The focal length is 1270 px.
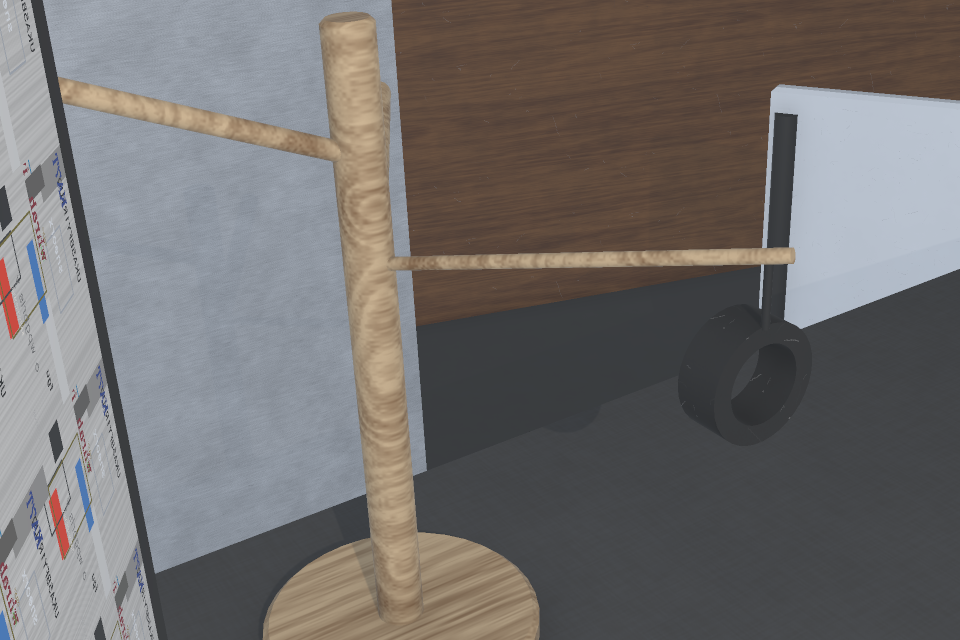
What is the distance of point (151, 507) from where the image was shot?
1896 mm

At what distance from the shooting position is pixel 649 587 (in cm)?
62.4

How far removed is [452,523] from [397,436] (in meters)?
0.15

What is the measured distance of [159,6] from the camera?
163.7cm

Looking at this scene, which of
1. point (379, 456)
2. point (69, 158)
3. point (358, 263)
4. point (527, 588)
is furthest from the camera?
point (527, 588)

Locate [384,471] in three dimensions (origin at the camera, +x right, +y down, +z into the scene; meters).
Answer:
(-0.041, 0.066, 0.549)

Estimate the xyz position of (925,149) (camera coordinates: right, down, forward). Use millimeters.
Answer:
(513, -196, 1460)

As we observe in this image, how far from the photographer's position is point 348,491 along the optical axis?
2.09 m

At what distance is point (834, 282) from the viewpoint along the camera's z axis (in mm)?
1580

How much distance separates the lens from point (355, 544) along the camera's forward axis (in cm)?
64.4

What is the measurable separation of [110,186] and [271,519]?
0.62 m

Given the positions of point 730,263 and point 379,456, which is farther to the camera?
point 379,456

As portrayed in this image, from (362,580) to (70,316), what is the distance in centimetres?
35.6

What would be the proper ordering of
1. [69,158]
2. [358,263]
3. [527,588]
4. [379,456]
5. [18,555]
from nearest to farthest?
[18,555] → [69,158] → [358,263] → [379,456] → [527,588]

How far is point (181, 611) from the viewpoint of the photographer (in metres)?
0.62

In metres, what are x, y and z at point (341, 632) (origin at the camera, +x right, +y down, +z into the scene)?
(-0.064, 0.144, 0.583)

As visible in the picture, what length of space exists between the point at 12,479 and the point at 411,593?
0.35 m

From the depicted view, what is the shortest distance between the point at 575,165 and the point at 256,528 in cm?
121.9

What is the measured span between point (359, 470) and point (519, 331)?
849 mm

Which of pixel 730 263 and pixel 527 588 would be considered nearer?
pixel 730 263

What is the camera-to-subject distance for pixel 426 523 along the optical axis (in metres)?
0.68

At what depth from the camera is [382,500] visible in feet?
1.82
